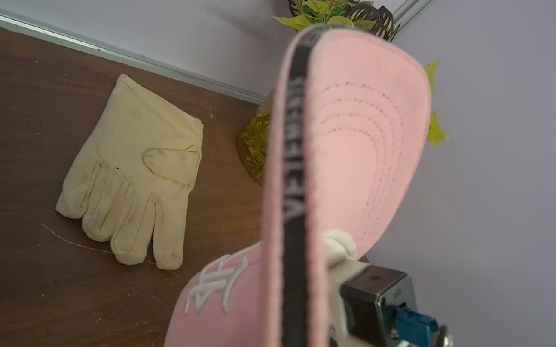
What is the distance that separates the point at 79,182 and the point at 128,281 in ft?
0.35

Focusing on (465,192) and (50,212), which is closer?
(50,212)

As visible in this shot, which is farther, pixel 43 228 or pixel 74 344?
pixel 43 228

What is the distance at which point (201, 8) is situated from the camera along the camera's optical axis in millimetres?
450

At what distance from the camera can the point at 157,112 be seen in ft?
1.34

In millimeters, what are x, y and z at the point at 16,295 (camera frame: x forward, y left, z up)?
(211, 209, -91)

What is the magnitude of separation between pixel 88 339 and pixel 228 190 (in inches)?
10.03

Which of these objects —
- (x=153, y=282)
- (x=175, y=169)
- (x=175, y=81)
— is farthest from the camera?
(x=175, y=81)

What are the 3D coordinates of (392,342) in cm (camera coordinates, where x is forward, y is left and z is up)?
(14.8, -5.9, -8.2)

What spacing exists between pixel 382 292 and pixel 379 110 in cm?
8.4

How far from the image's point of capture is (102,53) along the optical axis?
1.345 feet

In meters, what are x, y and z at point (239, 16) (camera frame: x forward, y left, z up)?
(0.487, 0.065, 0.236)

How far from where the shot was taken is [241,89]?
62.2 cm

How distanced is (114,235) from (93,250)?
0.02 m

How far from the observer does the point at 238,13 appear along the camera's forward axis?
482mm

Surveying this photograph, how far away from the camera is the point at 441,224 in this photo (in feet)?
1.90

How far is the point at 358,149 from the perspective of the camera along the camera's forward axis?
0.12m

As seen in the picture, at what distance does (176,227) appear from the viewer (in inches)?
13.07

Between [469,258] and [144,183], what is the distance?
56.8 cm

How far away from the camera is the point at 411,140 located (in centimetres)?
12.9

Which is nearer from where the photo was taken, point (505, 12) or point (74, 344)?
point (74, 344)

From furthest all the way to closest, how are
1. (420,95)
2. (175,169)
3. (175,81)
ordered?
(175,81), (175,169), (420,95)

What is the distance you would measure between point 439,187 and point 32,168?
0.64m
